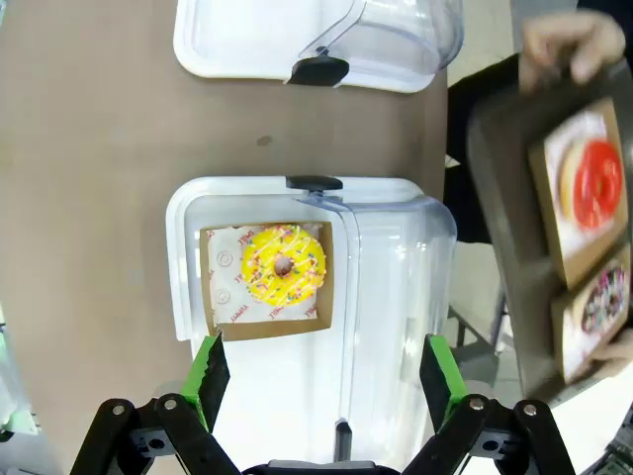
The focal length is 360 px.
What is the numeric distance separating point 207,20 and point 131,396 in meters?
0.469

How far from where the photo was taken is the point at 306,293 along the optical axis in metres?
0.393

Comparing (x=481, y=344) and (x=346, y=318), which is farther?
(x=481, y=344)

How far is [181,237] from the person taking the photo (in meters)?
0.355

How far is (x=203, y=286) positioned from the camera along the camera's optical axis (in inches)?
14.96

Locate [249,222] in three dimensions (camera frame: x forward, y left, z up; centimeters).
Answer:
(37.8, 7.2, 2.4)

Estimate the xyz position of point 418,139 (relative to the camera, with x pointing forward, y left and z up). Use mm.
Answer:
(431, -130, 135)

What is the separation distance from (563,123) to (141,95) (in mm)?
422

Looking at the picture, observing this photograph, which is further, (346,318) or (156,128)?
(346,318)

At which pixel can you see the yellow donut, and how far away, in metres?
(285, 265), 0.393 metres

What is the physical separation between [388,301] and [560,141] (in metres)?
0.293

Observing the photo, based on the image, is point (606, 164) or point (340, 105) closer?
point (606, 164)

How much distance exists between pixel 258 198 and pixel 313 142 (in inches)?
3.61

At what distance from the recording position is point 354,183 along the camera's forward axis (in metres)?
0.395

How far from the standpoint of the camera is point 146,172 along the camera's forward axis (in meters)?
0.353

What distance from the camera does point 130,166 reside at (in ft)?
1.137

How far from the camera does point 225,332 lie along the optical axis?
391 mm

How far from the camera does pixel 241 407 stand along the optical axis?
1.424 feet
